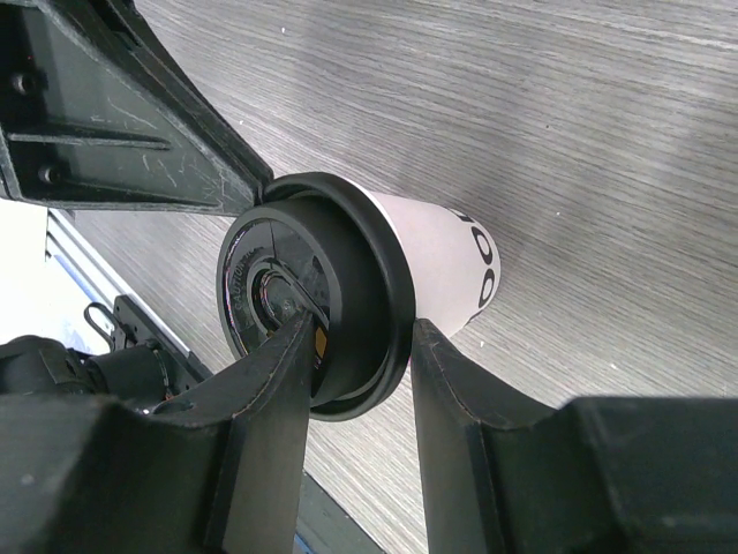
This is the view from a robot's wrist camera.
[request] Depth estimate for the spot at pixel column 679, row 154, please. (in mm) Digits only.
[reply] 181
[request] I want to know how far the spot at pixel column 230, row 483 is from the camera. (in mm) Digits only.
[reply] 60
[request] Check whether the distance from the camera to the spot at pixel column 117, row 494 is below 80 mm.
[reply] Yes.
